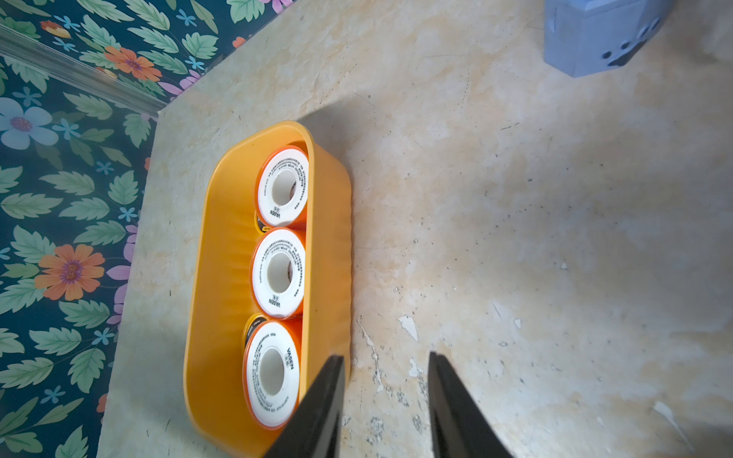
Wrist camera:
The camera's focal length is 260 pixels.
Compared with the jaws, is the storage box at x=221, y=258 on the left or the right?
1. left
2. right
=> 1
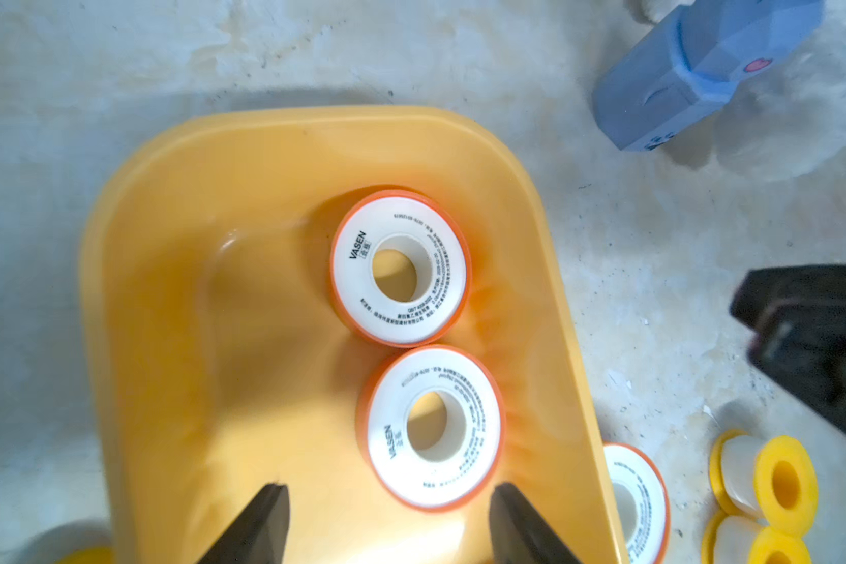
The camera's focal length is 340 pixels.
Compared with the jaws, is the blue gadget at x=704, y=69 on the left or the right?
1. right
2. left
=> 1
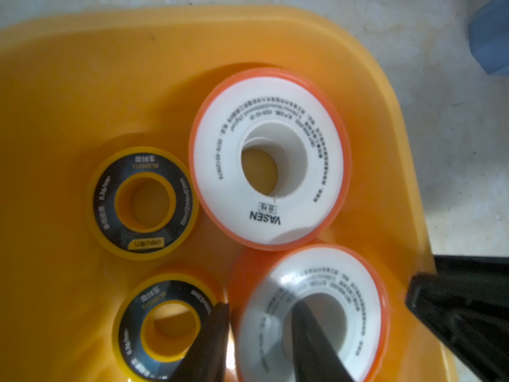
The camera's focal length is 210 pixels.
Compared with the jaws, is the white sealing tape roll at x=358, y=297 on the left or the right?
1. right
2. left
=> 1
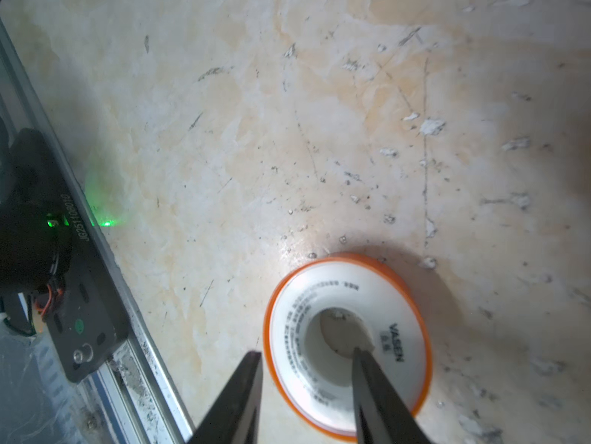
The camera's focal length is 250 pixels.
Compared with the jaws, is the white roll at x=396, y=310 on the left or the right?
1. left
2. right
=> 2
